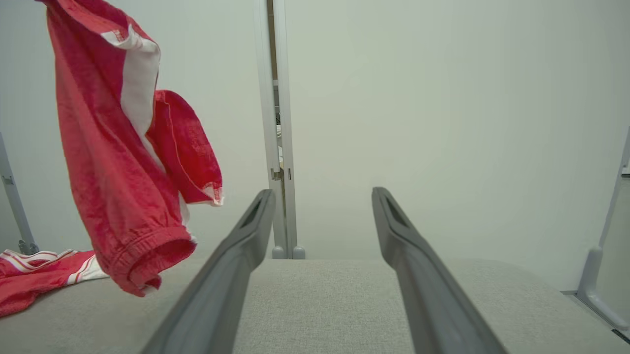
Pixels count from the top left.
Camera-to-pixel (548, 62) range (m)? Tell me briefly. Pixel (548, 62) is at a depth of 0.601 m.
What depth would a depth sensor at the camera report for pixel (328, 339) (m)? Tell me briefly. Pixel (328, 339) appears at a camera distance of 0.297 m.
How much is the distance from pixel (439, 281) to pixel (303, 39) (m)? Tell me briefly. The 3D distance between pixel (439, 281) and pixel (303, 39) comes to 0.703 m.
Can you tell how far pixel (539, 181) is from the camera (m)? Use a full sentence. As far as I can tell, pixel (539, 181) is 0.670 m from the camera.
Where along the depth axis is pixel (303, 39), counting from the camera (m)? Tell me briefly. From the lens, pixel (303, 39) is about 0.644 m away.
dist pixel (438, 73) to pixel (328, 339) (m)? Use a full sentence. Measured point to point, pixel (438, 73) and pixel (328, 339) are 0.660 m apart.
